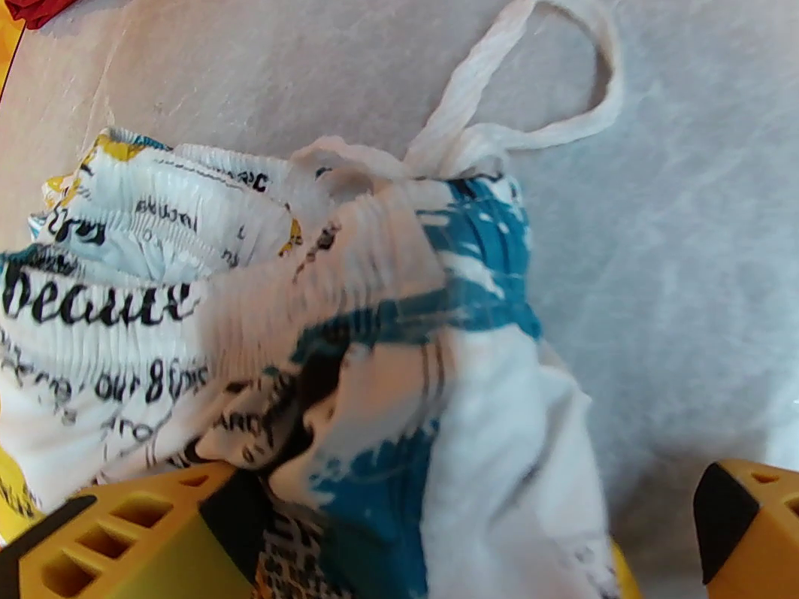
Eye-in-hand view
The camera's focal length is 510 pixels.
The correct sideways move for the gripper to line up with the printed garment seen at (183, 352) is to the left.
best vertical move in the frame to get closer to the printed garment seen at (183, 352): up
